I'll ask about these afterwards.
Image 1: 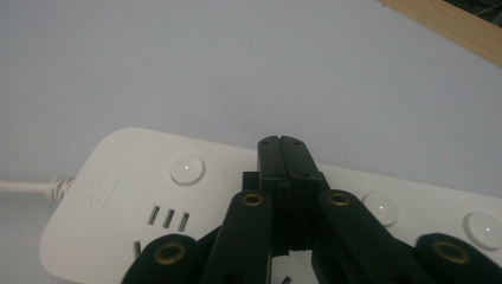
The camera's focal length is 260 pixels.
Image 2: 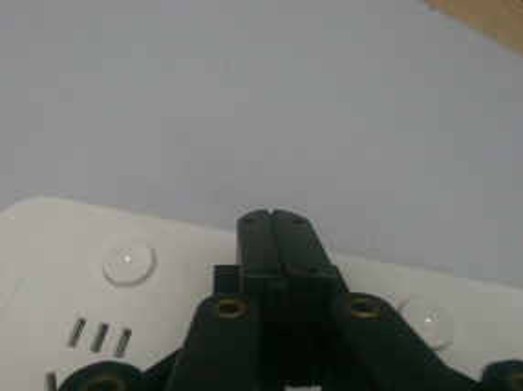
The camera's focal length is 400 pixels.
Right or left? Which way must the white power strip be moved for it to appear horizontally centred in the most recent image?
right
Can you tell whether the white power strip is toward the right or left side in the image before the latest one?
left
